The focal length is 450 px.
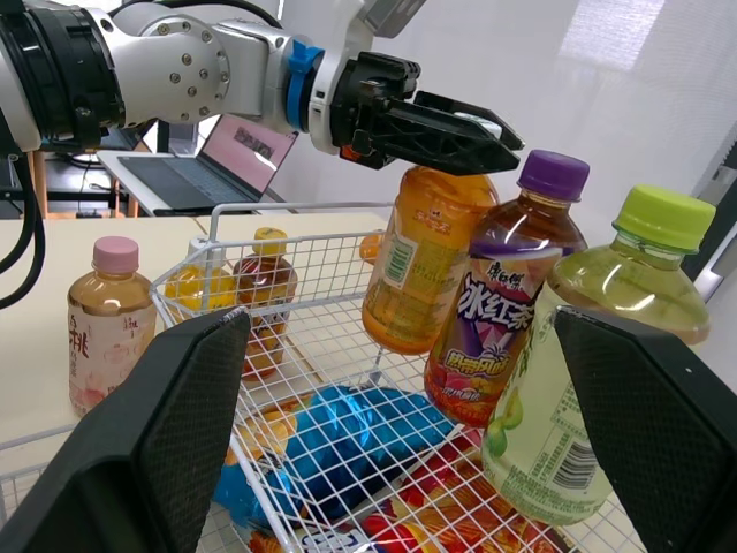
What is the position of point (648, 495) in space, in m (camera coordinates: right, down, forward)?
(0.045, 0.035, 0.072)

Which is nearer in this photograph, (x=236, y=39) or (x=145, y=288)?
(x=236, y=39)

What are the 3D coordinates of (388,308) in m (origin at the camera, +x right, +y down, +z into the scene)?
(0.012, 0.018, 0.304)

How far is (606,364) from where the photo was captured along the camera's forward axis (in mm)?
84

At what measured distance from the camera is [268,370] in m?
0.46

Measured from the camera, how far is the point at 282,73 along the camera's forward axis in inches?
10.83

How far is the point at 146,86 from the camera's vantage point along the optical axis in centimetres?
24.4

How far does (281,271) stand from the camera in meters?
0.43

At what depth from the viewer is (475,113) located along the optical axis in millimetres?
286

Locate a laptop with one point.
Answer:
[230, 149]

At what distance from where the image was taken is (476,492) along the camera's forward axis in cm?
30.0

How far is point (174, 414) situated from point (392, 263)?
9.39 inches

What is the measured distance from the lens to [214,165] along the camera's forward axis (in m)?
1.26

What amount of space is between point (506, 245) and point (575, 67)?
2.193 feet

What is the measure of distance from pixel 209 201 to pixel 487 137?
95.0 cm

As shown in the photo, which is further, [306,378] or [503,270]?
[306,378]

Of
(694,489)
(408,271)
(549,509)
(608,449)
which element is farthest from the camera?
(408,271)

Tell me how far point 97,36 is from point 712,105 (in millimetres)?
732
